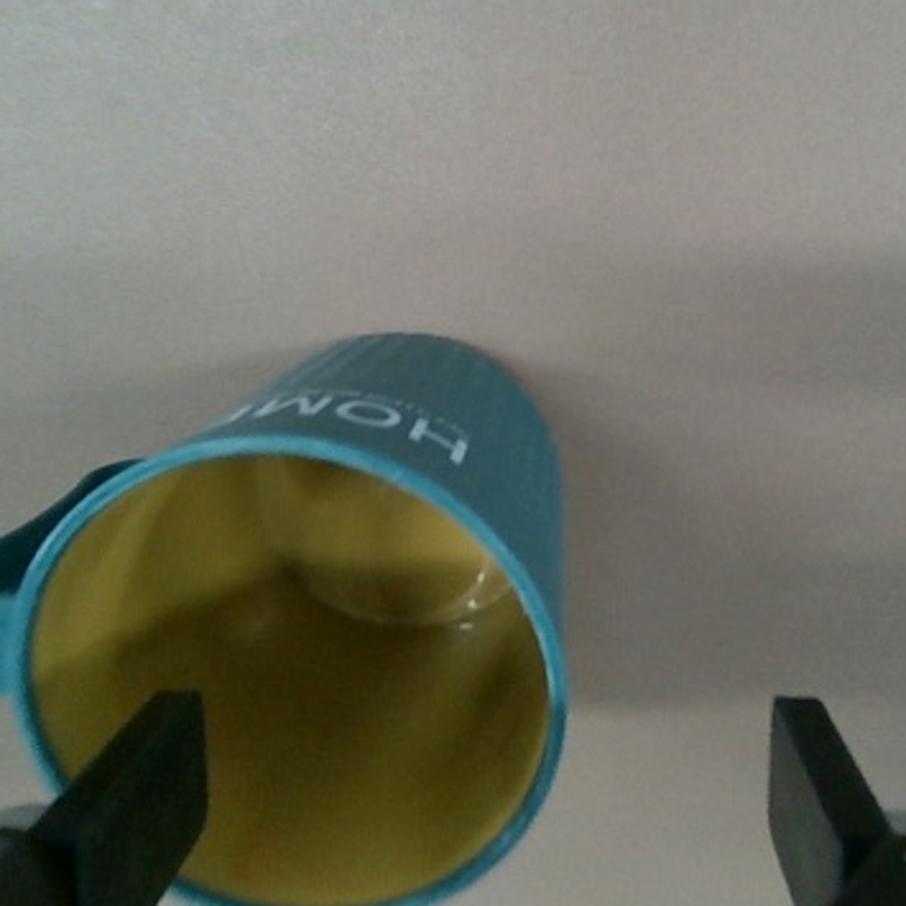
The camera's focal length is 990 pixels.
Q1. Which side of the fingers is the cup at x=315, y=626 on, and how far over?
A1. 5 centimeters to the left

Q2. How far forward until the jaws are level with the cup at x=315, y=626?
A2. 7 centimeters

